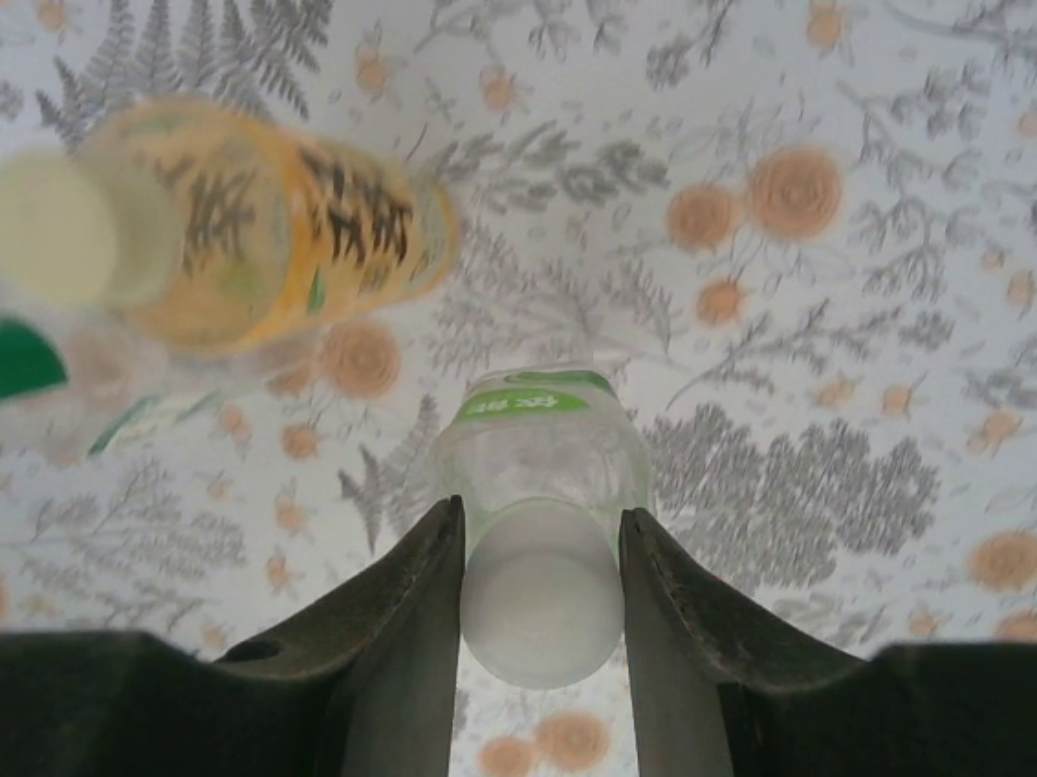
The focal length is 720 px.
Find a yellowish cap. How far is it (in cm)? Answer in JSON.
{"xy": [79, 228], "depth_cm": 13.4}
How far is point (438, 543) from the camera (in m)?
0.116
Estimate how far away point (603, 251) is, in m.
0.330
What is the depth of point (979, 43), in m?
0.290
